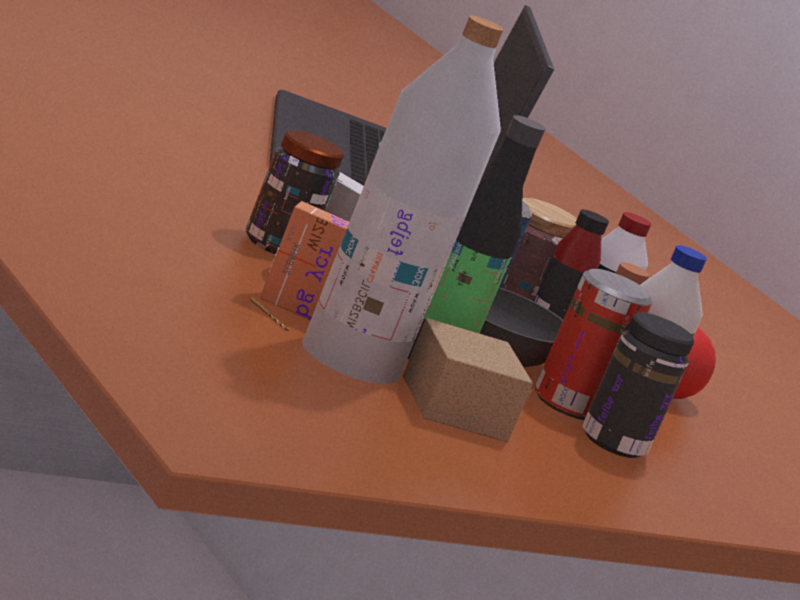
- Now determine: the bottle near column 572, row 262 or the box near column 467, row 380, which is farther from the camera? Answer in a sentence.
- The bottle is deeper.
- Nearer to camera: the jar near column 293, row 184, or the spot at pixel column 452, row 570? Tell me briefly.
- The jar near column 293, row 184, it seems.
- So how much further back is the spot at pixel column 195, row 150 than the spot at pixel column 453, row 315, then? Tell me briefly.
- 0.39 metres farther.
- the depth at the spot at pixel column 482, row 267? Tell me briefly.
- About 2.12 metres from the camera.
